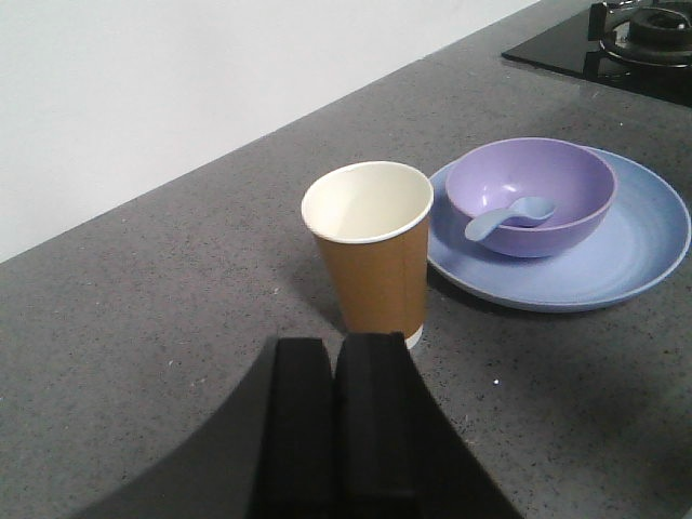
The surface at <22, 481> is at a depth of 15.2 inches.
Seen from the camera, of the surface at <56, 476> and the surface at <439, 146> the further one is the surface at <439, 146>.
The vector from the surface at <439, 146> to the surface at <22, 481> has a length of 20.0 inches.
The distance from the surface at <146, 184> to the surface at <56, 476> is 14.5 inches.
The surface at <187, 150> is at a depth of 26.6 inches.
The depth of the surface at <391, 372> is 4.0 inches.
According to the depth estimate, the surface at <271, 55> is 26.9 inches from the camera.
